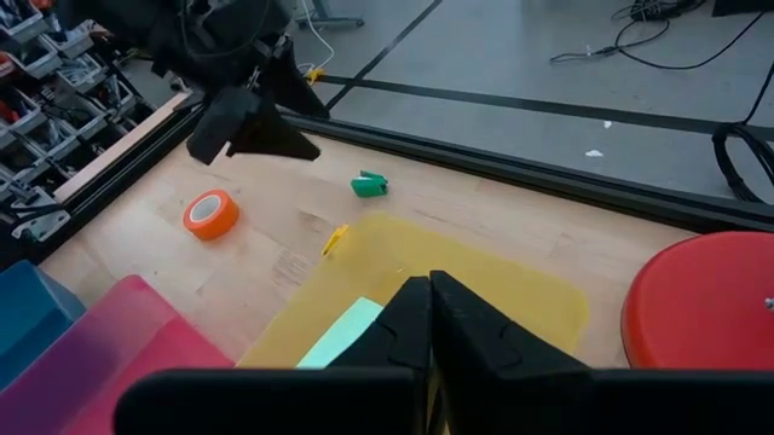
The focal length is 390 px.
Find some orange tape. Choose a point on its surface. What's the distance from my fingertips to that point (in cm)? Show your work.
Where the fingertips would meet: at (428, 287), depth ≈ 10.9 cm
Orange tape: at (211, 215), depth ≈ 46.2 cm
Ahead = object depth − fingertip depth = 46.2 − 10.9 = 35.3 cm
Right of the fingertips ≈ -22.2 cm
Down from the fingertips ≈ -2.5 cm
Straight-line distance = √(ahead² + right² + down²) = √(35.3² + (-22.2)² + (-2.5)²) = 41.8 cm
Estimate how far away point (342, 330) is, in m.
0.289
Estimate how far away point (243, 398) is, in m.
0.035
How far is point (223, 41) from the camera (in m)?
0.297
